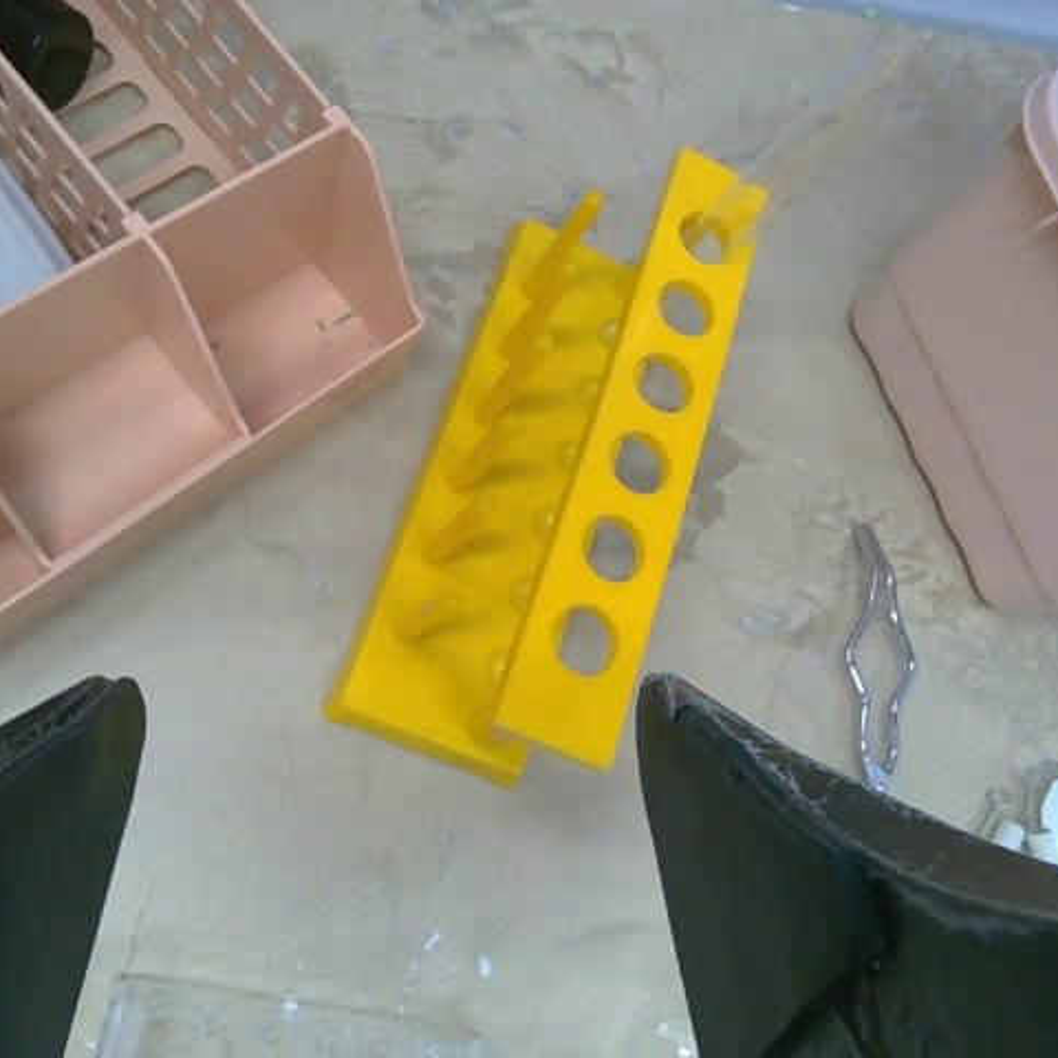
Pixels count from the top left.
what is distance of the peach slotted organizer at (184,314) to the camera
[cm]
30.2 centimetres
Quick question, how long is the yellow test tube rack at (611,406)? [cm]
24.3 centimetres
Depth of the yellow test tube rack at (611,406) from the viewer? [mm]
312 millimetres
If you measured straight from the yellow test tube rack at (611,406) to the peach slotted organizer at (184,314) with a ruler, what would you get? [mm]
141 millimetres
